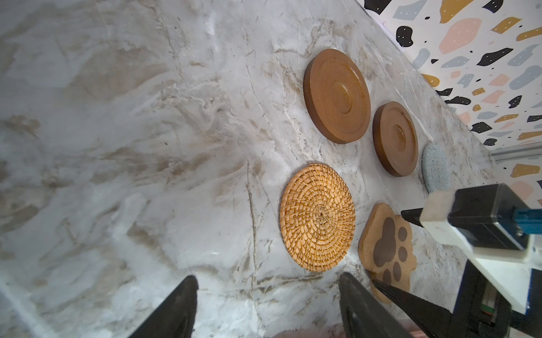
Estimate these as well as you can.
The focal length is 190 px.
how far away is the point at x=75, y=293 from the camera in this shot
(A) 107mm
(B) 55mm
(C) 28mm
A
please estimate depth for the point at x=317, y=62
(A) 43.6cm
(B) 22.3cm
B
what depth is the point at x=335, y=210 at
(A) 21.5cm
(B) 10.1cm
A
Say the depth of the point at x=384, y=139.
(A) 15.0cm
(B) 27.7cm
B
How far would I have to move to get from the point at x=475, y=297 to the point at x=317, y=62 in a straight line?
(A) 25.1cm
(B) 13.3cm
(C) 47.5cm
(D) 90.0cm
A
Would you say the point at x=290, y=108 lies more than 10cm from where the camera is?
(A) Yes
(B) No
A
